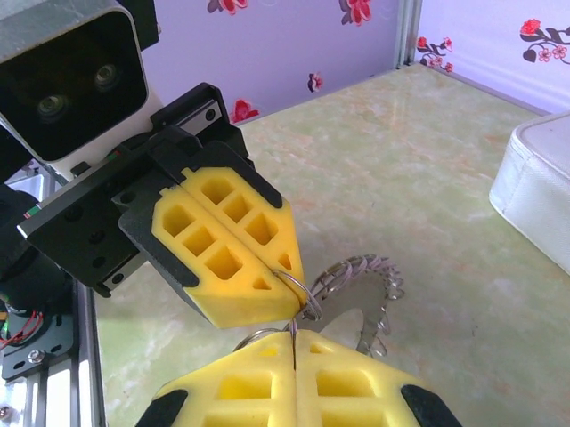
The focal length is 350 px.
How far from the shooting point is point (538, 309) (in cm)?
33.0

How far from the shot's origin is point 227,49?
25.37 inches

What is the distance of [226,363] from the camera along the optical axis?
0.074 m

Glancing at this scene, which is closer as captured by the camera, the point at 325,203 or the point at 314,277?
the point at 314,277

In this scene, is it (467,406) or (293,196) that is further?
(293,196)

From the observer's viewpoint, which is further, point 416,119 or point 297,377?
point 416,119

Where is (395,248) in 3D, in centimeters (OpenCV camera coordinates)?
(12.6, 4.0, 40.2)

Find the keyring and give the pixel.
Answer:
(372,311)

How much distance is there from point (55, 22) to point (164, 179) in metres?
0.061

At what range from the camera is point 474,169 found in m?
0.482

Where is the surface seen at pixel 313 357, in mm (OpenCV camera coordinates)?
(6, 31, 75)

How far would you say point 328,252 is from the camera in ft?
1.345

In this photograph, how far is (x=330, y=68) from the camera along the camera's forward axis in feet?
2.497

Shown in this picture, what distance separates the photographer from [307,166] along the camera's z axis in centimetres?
53.1

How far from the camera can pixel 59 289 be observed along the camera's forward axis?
0.390 m

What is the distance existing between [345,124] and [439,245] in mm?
291

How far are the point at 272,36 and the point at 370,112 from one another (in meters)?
0.243

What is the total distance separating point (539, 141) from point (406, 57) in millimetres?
526
